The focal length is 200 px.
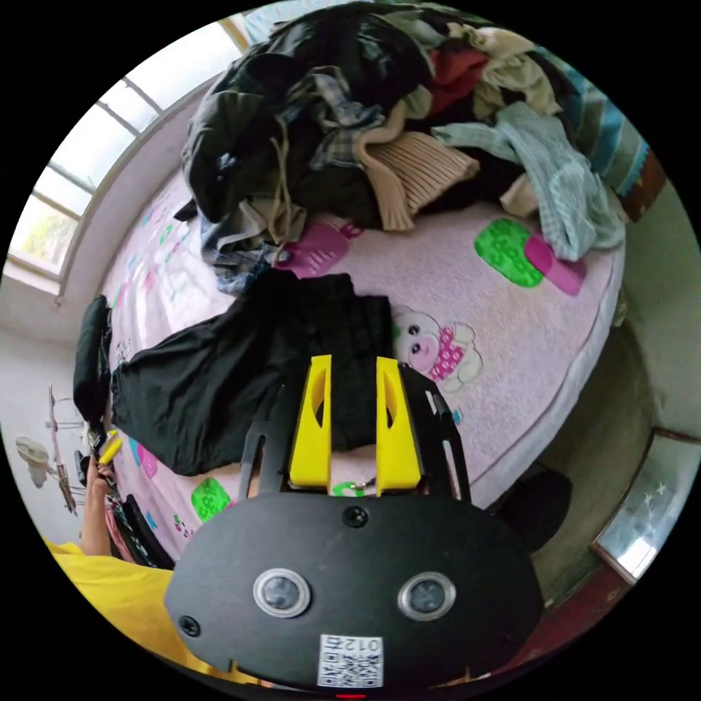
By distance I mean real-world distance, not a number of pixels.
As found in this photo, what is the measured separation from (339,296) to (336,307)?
1.2 centimetres

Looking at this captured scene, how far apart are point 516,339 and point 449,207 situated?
0.710 feet

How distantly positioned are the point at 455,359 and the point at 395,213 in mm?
210

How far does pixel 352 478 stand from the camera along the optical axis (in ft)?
0.702

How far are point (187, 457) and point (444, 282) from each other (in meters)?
0.498

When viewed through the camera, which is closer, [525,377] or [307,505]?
[307,505]

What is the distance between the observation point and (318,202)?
0.837 ft

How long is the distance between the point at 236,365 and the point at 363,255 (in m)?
0.236

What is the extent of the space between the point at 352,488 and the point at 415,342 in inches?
7.41

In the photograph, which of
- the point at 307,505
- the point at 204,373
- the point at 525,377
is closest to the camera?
the point at 307,505

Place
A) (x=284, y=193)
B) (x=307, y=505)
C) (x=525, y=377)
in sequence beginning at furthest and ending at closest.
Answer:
1. (x=284, y=193)
2. (x=525, y=377)
3. (x=307, y=505)

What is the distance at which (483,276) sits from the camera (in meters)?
0.223

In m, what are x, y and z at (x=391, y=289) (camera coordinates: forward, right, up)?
(0.248, 0.049, 0.084)

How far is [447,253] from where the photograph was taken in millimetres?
239

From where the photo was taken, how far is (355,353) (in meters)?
0.230

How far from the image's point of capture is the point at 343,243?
0.274m

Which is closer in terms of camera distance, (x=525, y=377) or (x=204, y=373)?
(x=525, y=377)

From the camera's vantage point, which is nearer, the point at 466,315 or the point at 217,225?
the point at 466,315

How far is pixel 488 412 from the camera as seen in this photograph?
196mm

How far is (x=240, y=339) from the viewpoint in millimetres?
270

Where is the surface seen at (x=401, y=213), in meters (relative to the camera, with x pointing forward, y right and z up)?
(0.235, 0.067, 0.194)

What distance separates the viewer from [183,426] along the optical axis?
0.280 m

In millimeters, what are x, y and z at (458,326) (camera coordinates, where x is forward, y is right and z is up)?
(221, 126, 35)
